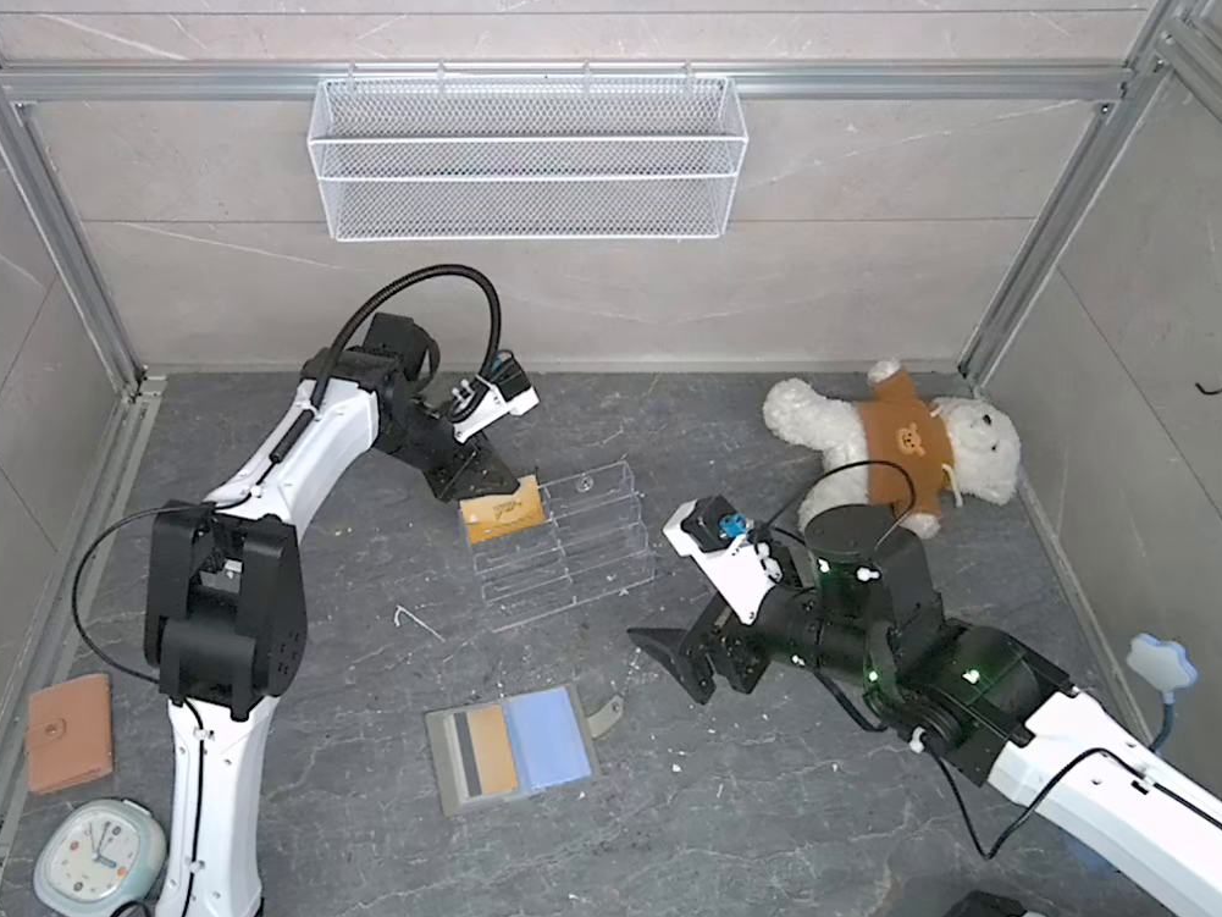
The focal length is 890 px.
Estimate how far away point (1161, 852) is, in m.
0.456
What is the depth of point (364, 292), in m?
1.175
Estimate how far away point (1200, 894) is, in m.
0.445
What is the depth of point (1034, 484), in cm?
116.7
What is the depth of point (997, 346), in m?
1.220
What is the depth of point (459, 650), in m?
0.967
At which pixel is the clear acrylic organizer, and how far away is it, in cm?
(593, 539), 101.9 cm
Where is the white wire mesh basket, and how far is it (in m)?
(424, 170), 0.900 m
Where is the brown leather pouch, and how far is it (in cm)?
(71, 719), 89.5 cm
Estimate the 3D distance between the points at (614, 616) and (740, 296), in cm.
47.2
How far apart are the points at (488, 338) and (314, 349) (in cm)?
49.2
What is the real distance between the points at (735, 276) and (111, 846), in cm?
94.7
